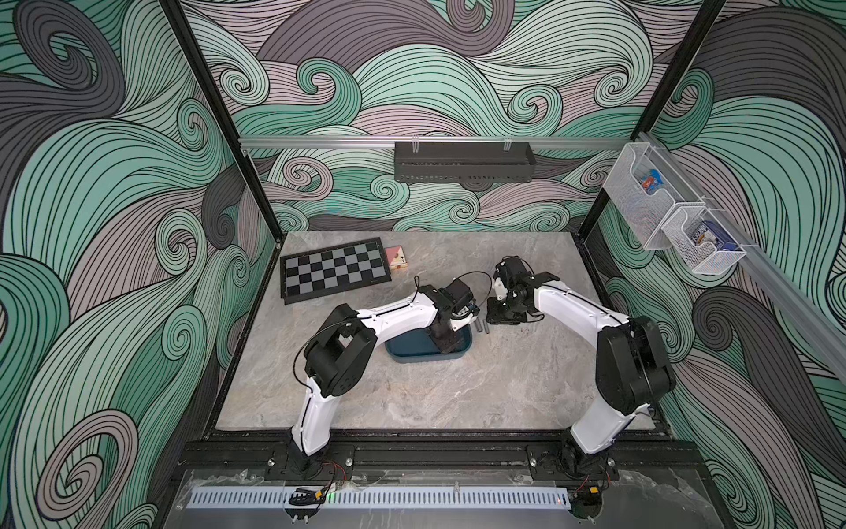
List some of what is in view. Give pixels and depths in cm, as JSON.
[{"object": "white slotted cable duct", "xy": [543, 497], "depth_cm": 71.0}]
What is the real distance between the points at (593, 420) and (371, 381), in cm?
53.5
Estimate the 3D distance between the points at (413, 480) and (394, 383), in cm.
22.5
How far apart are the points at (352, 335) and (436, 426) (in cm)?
41.6
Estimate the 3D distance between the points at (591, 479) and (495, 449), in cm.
21.4
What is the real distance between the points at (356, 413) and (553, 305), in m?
0.557
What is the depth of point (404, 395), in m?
0.853
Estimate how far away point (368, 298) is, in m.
1.058
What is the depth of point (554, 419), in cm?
81.2
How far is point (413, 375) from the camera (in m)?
0.889
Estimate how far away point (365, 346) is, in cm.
49.3
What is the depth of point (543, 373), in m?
0.890
